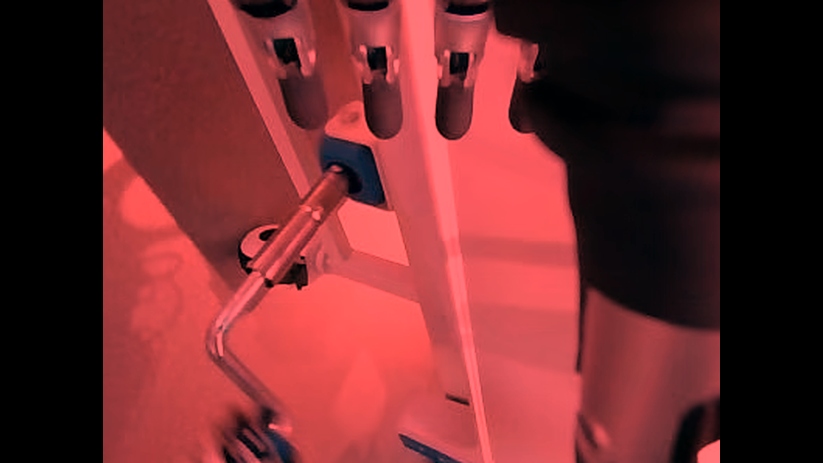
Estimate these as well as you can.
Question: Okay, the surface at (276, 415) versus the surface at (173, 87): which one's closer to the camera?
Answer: the surface at (276, 415)

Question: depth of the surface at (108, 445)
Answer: 23.3 inches

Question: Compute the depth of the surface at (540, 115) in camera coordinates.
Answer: 2.5 inches

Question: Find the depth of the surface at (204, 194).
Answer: 24.9 inches

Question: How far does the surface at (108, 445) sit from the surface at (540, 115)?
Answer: 28.2 inches

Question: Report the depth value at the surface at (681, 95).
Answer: 2.0 inches

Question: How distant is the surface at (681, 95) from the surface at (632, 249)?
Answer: 0.8 inches

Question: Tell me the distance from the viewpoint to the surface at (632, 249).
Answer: 2.4 inches

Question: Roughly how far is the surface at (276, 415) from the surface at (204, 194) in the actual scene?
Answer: 14.4 inches

